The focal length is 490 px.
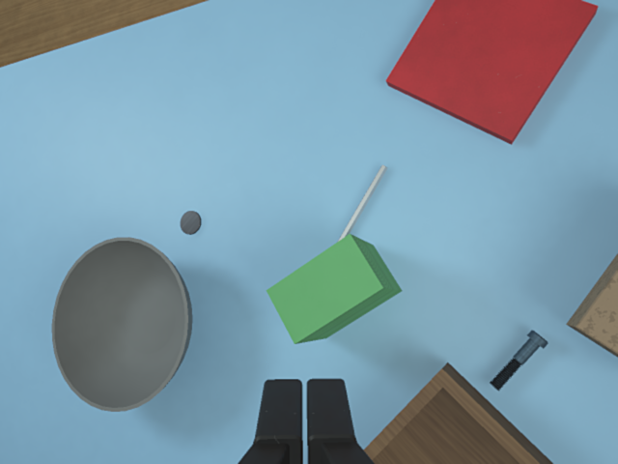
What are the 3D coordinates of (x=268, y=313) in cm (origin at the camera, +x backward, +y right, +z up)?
(-39.1, -3.2, -6.5)

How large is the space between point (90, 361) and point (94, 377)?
0.63 inches

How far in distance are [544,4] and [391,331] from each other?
0.25m

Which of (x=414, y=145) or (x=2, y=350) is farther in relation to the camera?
(x=2, y=350)

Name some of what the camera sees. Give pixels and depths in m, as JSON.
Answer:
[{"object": "bolt", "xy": [519, 359], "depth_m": 0.313}, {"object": "block", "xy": [333, 290], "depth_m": 0.309}, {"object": "tile", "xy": [490, 58], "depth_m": 0.346}, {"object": "coin", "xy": [190, 222], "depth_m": 0.428}, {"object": "bowl", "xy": [121, 324], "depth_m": 0.438}]

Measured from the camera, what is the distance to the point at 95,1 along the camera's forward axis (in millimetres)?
1622

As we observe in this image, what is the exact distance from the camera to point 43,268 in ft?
1.60

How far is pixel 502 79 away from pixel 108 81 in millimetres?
370

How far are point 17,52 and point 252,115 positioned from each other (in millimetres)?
1716

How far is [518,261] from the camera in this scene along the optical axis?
0.33 meters

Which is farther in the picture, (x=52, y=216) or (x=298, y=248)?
(x=52, y=216)

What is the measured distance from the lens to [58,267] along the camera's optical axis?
48.0 cm

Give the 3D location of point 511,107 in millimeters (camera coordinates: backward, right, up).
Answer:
(-336, 139, 85)

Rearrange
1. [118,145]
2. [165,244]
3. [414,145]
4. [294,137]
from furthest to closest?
[118,145] > [165,244] > [294,137] > [414,145]

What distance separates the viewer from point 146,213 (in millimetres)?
450

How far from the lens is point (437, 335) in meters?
0.34

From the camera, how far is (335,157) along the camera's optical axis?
389 mm

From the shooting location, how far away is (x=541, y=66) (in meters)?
0.33
